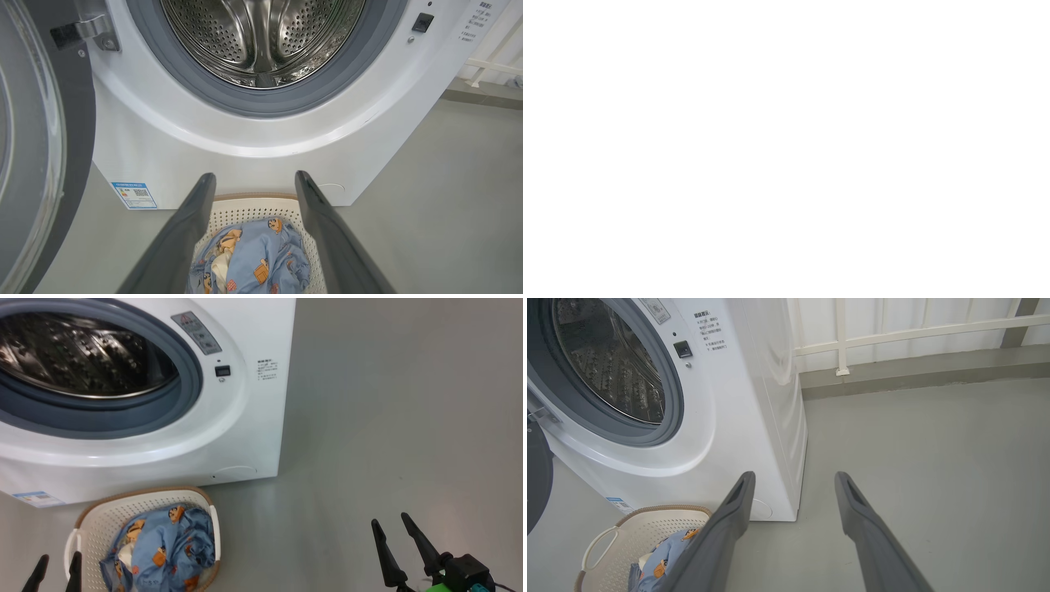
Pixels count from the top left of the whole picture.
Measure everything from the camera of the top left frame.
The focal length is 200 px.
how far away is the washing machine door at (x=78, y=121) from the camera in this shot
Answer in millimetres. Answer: 190 millimetres
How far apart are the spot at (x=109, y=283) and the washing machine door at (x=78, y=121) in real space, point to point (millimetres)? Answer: 360 millimetres
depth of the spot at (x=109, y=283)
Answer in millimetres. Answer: 370 millimetres
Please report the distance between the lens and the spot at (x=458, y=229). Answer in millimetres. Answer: 549 millimetres
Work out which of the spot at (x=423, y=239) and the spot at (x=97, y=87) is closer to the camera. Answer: The spot at (x=97, y=87)
